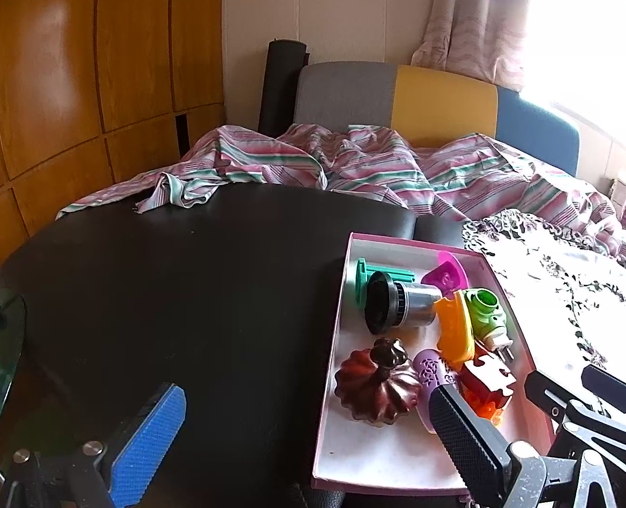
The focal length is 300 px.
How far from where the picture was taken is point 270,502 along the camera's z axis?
0.143 m

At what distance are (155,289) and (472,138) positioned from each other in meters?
0.925

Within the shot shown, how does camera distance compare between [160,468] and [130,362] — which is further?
[130,362]

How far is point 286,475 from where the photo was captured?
0.162 m

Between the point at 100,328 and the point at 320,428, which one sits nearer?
the point at 320,428

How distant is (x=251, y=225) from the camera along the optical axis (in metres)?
0.474

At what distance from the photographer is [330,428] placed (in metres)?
0.189

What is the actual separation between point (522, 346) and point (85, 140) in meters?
1.165

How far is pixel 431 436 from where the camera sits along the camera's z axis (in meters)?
0.178

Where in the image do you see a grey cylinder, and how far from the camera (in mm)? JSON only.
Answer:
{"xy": [397, 301], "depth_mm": 244}

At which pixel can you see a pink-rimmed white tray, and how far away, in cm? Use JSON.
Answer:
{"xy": [403, 461], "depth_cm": 16.3}

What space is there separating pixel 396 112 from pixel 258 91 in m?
0.756

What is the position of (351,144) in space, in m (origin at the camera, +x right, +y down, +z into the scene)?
(0.114, -0.328, 0.832)

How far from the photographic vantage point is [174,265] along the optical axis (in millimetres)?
378

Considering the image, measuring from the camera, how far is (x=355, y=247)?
379mm

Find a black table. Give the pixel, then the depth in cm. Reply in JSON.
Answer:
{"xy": [166, 299], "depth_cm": 31.8}

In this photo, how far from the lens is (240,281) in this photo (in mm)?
349

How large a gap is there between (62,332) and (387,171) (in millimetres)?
738

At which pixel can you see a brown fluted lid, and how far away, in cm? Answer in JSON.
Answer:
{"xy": [378, 390], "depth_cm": 18.0}

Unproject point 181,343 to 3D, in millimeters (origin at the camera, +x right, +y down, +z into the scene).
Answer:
(-131, 86, 262)

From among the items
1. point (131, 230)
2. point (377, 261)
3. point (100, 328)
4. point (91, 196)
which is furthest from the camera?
point (91, 196)
